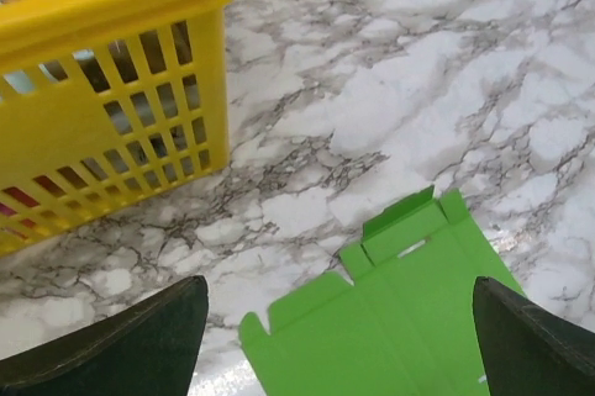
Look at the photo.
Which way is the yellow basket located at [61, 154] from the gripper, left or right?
Left, no doubt.
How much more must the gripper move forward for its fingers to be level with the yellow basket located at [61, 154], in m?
I'd say 0.137 m.
